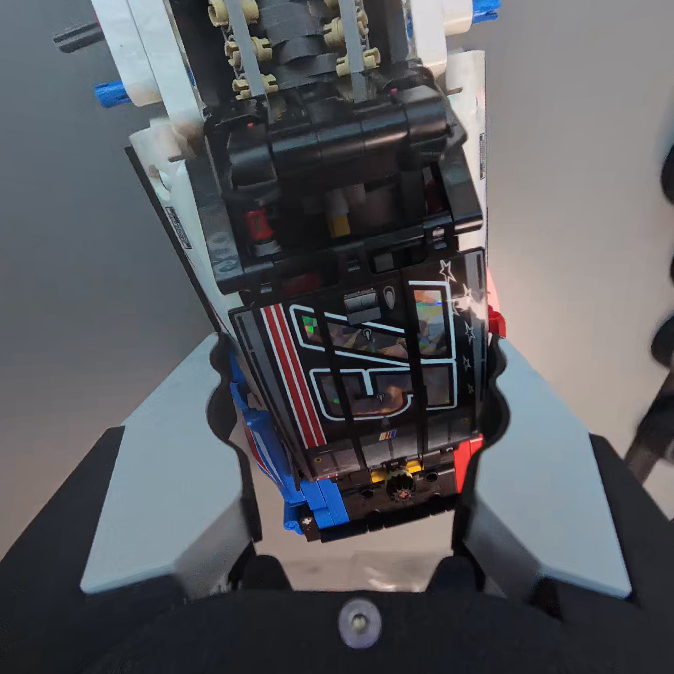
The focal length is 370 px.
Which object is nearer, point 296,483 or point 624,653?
point 624,653

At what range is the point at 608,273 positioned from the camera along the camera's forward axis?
0.597 ft

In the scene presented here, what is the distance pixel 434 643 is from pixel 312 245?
8.3cm

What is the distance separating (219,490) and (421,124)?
3.34 inches

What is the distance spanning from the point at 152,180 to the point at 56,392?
133mm

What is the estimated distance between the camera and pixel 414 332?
0.349 ft

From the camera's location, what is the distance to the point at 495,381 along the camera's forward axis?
0.099m

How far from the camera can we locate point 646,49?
0.141 meters

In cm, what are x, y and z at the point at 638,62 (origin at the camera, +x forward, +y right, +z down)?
(14.3, 11.7, -10.5)

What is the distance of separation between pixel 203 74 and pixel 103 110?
0.050m

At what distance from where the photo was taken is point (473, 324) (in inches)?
4.26

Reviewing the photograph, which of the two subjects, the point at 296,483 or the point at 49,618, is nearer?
the point at 49,618

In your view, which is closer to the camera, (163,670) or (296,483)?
(163,670)

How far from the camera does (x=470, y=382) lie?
0.382 ft

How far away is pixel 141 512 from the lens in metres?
0.068

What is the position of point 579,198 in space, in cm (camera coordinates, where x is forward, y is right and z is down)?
(16.4, 11.0, -6.2)

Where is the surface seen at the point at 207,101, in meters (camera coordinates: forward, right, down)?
(0.115, -0.036, -0.067)

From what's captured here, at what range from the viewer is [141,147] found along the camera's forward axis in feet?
0.346

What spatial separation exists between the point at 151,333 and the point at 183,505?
12.5cm

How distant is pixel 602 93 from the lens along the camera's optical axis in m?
0.147
